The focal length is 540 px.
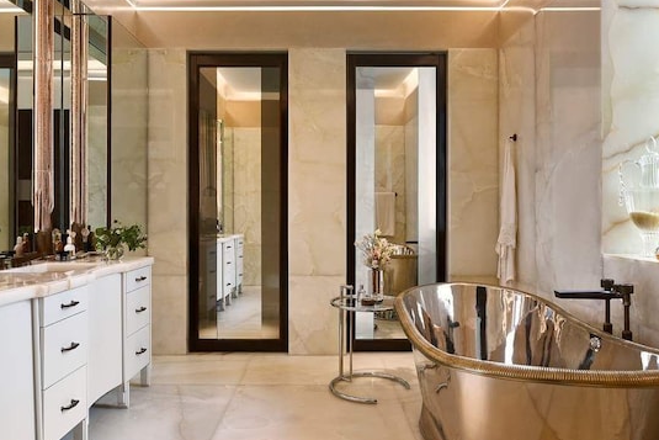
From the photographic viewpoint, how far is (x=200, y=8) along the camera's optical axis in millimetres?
4096

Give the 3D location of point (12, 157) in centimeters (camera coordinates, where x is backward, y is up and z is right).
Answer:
(-272, 32, -163)

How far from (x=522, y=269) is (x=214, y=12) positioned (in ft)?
9.82

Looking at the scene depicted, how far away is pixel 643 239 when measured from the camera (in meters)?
2.62

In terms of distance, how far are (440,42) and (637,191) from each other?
7.42 ft

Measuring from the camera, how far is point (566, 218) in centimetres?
315

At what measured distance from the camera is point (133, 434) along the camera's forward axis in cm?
275

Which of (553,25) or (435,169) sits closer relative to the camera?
(553,25)

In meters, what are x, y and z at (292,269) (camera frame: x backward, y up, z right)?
(-4.32, -0.40, -0.30)

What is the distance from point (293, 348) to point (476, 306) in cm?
164

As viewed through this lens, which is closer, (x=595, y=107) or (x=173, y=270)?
(x=595, y=107)

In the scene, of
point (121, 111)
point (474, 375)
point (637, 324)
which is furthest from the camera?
point (121, 111)

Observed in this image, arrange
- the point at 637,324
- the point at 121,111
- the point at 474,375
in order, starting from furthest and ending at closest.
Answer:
the point at 121,111, the point at 637,324, the point at 474,375

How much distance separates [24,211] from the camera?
2.81m

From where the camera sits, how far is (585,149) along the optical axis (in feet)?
9.61

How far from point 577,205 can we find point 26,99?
305 cm

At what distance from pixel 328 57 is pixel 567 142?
78.5 inches

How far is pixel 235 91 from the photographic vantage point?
14.5 feet

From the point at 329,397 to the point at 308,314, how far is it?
1.05 metres

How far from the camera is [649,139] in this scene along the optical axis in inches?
105

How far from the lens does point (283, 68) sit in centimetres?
436

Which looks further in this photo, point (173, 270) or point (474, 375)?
point (173, 270)

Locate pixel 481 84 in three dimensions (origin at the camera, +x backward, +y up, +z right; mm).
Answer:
(-4336, 1091, 1218)
